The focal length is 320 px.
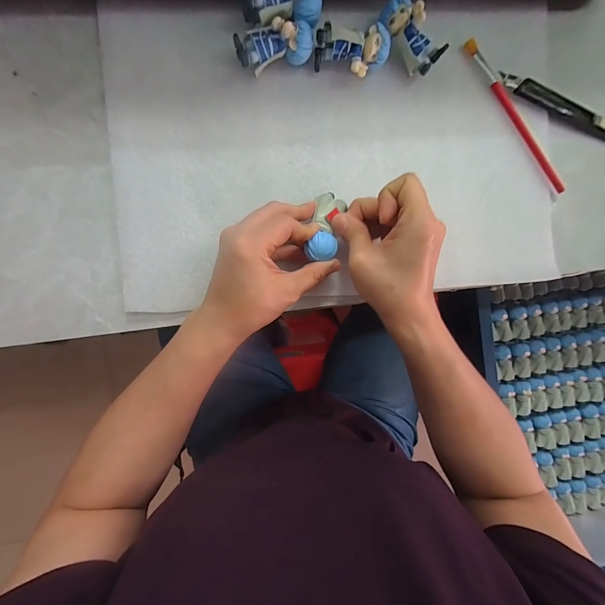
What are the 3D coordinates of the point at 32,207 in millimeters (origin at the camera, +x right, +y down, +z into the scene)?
(-218, -77, 257)

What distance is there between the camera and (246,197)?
27.9cm

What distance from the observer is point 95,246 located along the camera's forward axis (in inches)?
10.34

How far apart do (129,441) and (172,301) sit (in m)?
0.11

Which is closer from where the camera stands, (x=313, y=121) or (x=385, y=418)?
(x=313, y=121)

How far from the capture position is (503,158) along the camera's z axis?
31.6 cm

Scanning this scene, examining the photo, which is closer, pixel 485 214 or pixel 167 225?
pixel 167 225

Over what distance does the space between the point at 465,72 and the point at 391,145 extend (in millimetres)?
98

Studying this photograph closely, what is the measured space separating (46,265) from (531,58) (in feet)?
1.55

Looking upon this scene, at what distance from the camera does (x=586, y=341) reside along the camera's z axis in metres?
0.56

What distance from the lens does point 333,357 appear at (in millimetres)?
549

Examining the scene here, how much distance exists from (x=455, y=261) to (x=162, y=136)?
0.28m

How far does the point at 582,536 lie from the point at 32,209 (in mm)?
957

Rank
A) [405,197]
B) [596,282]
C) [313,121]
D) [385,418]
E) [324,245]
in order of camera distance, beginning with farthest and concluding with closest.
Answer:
[596,282] → [385,418] → [313,121] → [324,245] → [405,197]

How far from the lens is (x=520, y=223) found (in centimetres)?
32.3

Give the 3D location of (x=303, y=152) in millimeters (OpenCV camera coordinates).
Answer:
(1, -133, 289)

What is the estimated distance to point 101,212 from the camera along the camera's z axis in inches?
10.25

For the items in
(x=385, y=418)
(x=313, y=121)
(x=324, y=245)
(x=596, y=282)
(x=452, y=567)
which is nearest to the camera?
(x=452, y=567)

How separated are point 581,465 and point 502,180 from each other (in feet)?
1.84

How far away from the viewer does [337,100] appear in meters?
0.29

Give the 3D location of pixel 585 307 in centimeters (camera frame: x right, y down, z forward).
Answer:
(48.8, 1.1, 55.8)

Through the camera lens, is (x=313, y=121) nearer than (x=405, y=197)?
No

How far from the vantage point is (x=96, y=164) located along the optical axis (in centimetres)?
26.2
